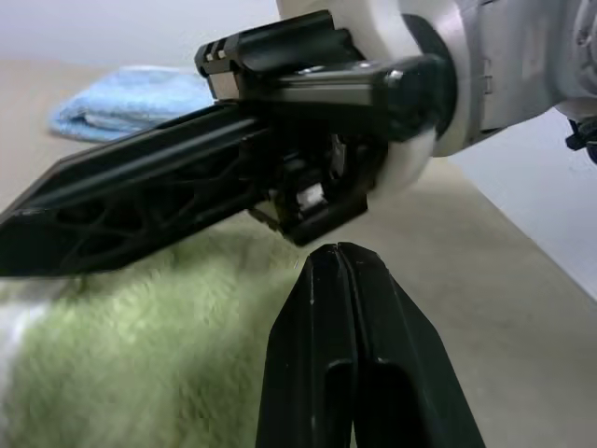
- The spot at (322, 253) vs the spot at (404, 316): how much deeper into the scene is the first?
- The spot at (322, 253) is farther from the camera than the spot at (404, 316) by 2.5 cm.
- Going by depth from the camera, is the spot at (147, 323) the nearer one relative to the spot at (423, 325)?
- no
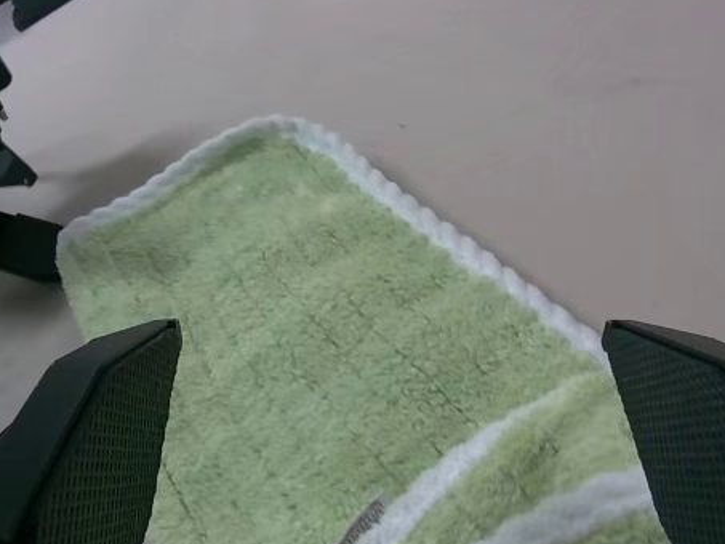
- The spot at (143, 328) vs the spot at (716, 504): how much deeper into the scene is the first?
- The spot at (143, 328) is farther from the camera than the spot at (716, 504) by 2.1 cm.
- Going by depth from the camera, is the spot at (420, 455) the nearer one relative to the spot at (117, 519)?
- no
